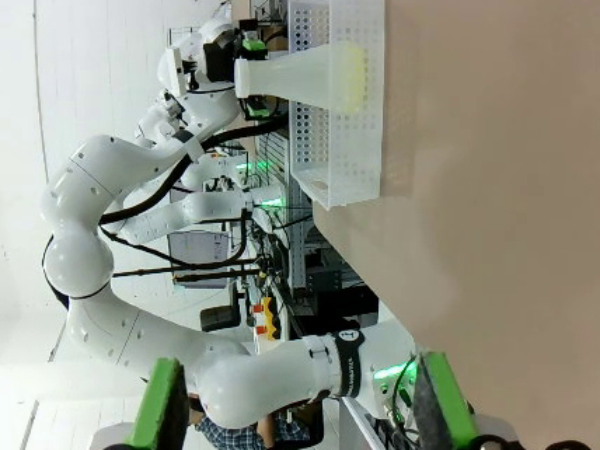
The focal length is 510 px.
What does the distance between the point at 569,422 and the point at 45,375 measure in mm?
4725

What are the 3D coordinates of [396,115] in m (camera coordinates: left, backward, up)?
(-0.116, -0.594, 0.132)

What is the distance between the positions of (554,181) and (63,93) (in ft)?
14.251

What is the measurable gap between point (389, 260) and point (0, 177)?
4347mm

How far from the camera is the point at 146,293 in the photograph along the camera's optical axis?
435.4cm

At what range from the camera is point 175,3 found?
12.954 ft

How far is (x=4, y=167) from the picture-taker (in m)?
3.950

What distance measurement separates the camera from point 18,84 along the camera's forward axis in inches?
149.67

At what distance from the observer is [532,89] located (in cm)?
35.3

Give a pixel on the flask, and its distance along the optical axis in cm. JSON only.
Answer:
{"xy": [302, 77], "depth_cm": 66.3}

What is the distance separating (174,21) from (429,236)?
404.7cm

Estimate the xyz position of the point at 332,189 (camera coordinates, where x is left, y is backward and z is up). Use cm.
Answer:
(-4.3, -65.9, 4.6)

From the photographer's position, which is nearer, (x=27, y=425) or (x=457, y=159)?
(x=457, y=159)

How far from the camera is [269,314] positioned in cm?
205.7

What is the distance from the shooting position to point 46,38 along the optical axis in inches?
147.82

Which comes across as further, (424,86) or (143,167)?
(143,167)

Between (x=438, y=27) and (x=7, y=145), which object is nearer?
(x=438, y=27)

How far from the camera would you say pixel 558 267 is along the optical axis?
1.124ft
